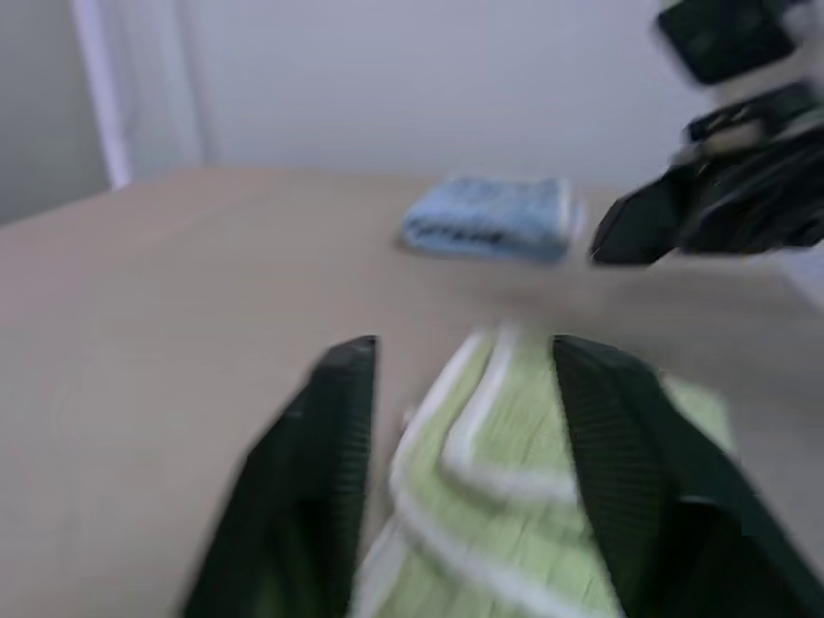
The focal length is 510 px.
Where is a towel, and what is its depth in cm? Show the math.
Pixel: (473, 218)
Edges: (404, 217), (582, 220)
Size in the image = sqrt((582 - 404)^2 + (220 - 217)^2) = 178 px
Actual size: about 15.8 cm
Distance from the camera = focal length * actual size / size in the image = 510 * 15.8 / 178 = 45.3 cm
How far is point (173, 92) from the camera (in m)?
0.79
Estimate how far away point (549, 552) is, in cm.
18.0
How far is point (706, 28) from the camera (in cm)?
19.4
